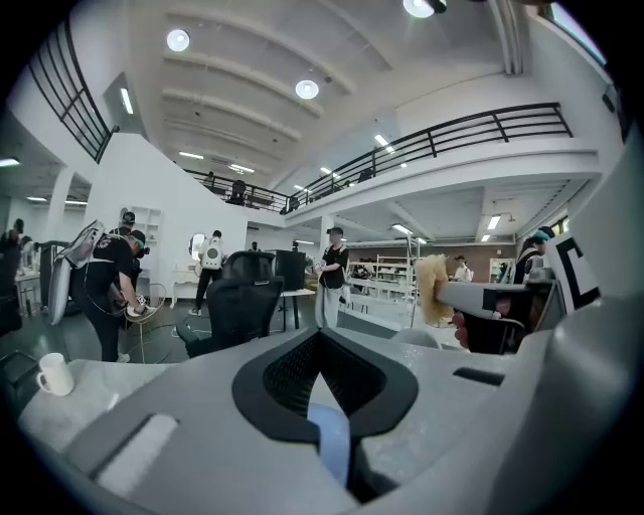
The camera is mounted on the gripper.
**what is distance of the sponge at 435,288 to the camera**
It's roughly 15.1 centimeters from the lens.

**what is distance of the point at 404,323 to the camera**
It's roughly 262.3 centimeters from the lens.

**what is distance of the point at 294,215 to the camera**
It's roughly 500.7 centimeters from the lens.

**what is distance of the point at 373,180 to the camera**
It's roughly 273.3 centimeters from the lens.

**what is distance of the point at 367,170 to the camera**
It's roughly 316.5 centimeters from the lens.

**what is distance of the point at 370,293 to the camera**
It's roughly 367.5 centimeters from the lens.

